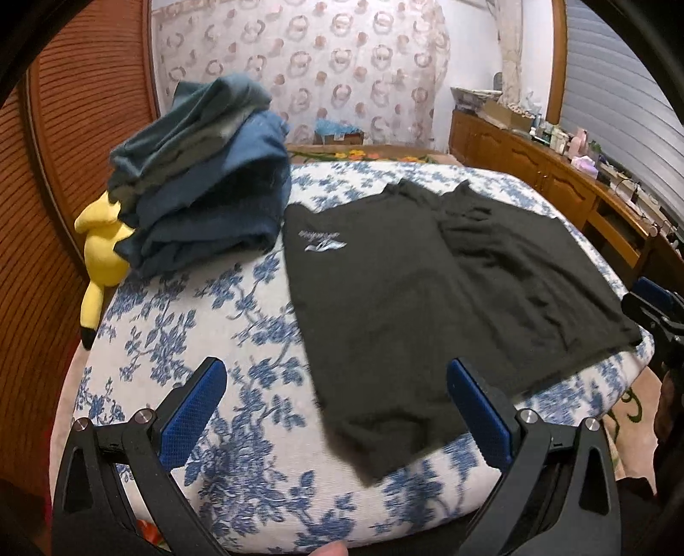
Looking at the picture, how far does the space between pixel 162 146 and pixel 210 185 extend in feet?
0.199

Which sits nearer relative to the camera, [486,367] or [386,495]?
[386,495]

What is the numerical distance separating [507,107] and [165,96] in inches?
98.59

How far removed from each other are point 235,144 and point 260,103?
9.2 centimetres

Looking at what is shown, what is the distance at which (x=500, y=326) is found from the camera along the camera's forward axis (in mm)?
185

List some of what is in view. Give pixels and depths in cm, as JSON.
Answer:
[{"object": "black pants", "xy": [428, 291], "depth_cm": 21.2}]

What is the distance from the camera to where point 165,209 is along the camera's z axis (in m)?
0.183

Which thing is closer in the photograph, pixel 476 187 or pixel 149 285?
pixel 149 285

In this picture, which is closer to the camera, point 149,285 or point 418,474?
point 418,474

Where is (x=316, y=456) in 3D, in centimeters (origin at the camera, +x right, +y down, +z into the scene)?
(-1.1, 9.4, 12.9)

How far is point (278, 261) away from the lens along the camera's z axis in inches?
9.39

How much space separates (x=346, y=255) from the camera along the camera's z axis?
0.797ft

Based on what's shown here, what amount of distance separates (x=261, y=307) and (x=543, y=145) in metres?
1.912

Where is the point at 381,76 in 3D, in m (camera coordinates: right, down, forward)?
(0.349, -1.604, 1.512)

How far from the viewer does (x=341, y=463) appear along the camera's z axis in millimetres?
126

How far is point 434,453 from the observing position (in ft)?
0.414

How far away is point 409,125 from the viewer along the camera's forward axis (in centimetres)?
179.0

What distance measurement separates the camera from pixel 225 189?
0.217m
